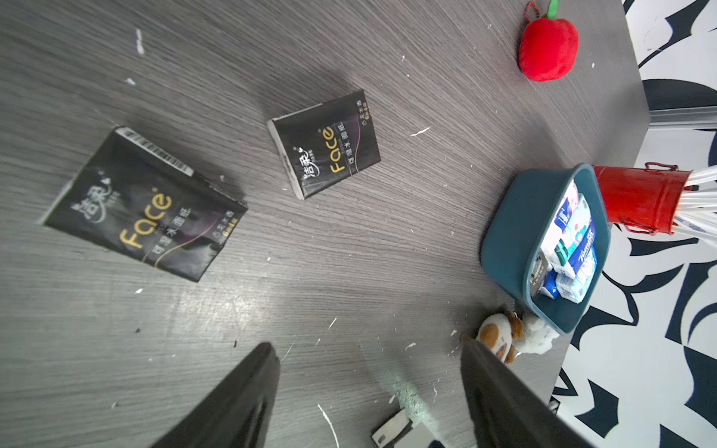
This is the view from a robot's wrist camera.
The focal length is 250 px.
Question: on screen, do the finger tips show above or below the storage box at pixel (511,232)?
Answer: below

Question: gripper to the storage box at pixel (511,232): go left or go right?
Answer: right

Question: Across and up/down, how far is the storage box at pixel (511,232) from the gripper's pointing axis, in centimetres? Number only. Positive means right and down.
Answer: 16.3, 5.2

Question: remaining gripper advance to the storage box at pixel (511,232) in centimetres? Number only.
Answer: 17.7

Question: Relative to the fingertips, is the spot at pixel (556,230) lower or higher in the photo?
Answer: higher

